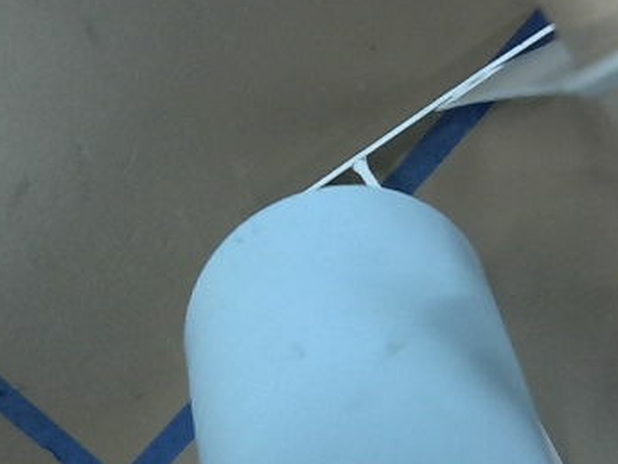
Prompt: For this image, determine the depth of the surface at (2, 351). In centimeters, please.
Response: approximately 28.6 cm

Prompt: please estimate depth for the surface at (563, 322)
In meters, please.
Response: approximately 0.276 m

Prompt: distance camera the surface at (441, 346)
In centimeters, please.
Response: approximately 15.0 cm

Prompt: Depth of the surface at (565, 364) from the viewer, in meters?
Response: approximately 0.277 m

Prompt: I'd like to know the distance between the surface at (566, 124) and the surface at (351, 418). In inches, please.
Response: approximately 6.5 in

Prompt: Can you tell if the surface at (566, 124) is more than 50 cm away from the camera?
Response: no

